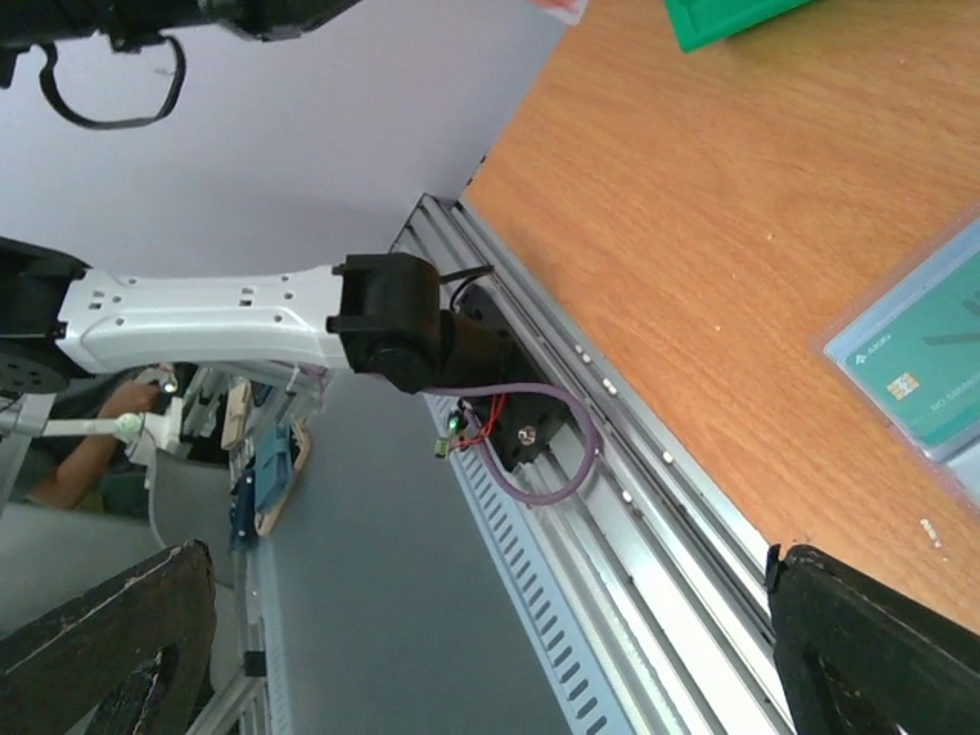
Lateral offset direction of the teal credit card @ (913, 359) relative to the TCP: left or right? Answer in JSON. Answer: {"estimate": "right"}
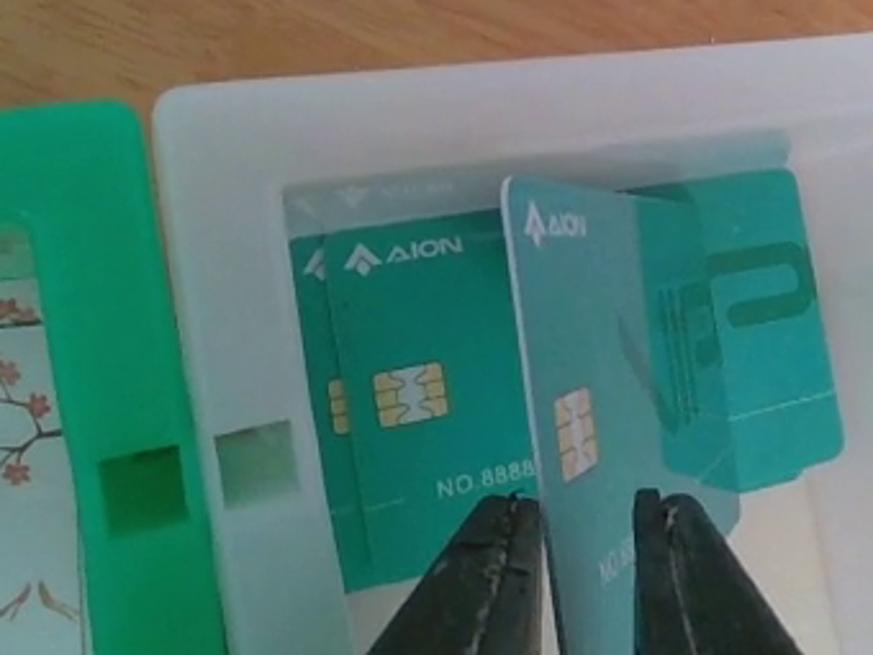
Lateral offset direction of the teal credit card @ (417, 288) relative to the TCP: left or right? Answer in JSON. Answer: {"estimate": "left"}
